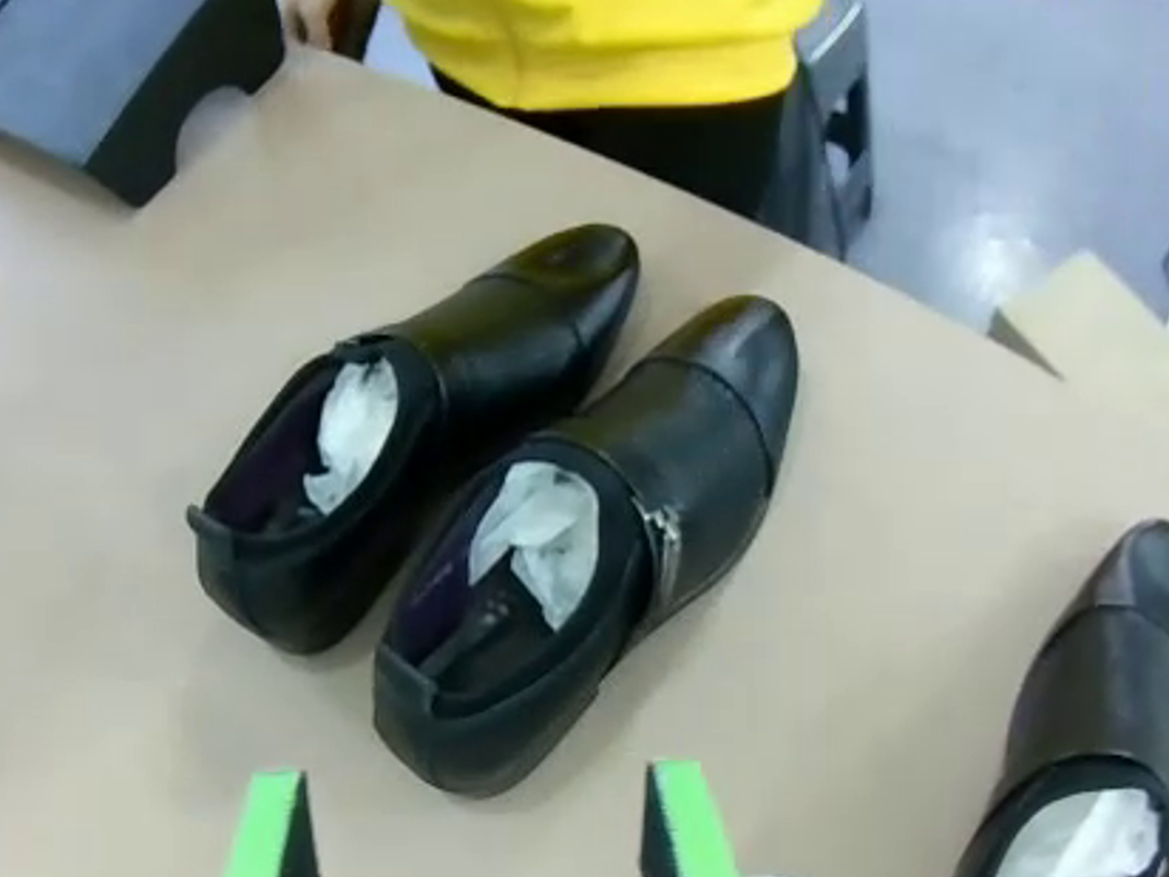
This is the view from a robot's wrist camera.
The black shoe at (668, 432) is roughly 8.9 centimetres across.
